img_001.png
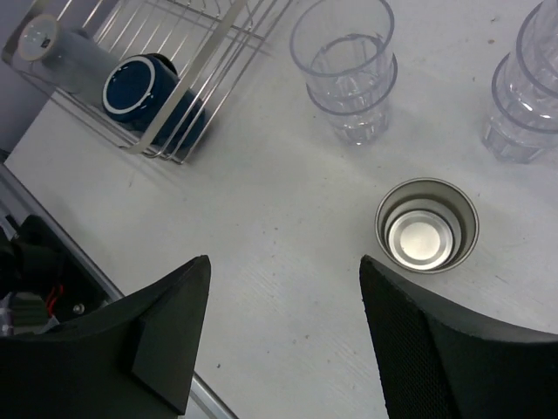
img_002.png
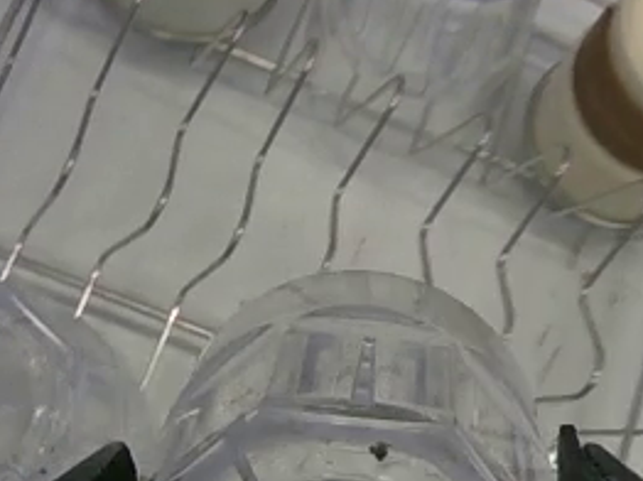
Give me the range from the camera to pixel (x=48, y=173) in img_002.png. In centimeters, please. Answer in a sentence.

By my estimate, pixel (x=48, y=173) in img_002.png is 38.8 centimetres from the camera.

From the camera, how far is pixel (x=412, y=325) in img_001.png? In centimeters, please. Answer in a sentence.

The estimated depth of pixel (x=412, y=325) in img_001.png from the camera is 9.2 centimetres.

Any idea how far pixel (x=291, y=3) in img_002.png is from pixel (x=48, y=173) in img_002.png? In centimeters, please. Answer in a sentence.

Going straight from pixel (x=291, y=3) in img_002.png to pixel (x=48, y=173) in img_002.png covers 12.4 centimetres.

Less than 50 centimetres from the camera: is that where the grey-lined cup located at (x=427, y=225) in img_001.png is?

yes

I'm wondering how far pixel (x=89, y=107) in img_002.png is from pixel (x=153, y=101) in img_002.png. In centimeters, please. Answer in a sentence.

A straight line from pixel (x=153, y=101) in img_002.png to pixel (x=89, y=107) in img_002.png would be 2.5 centimetres long.

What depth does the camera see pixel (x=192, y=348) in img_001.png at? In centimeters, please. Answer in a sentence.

The camera is separated from pixel (x=192, y=348) in img_001.png by 12.3 centimetres.

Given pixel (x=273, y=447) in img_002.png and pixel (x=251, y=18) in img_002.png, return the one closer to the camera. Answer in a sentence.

Comparing pixel (x=273, y=447) in img_002.png and pixel (x=251, y=18) in img_002.png, the smaller distance from the camera belongs to pixel (x=273, y=447) in img_002.png.

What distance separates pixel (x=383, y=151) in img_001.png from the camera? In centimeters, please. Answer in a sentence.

Pixel (x=383, y=151) in img_001.png sits 37.9 centimetres from the camera.

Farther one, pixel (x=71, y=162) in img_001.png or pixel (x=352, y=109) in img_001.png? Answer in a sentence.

Comparing how far pixel (x=71, y=162) in img_001.png and pixel (x=352, y=109) in img_001.png are from the camera, the farther is pixel (x=71, y=162) in img_001.png.

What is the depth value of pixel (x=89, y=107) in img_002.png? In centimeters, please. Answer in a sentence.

Relative to the camera, pixel (x=89, y=107) in img_002.png sits at a depth of 39.4 centimetres.

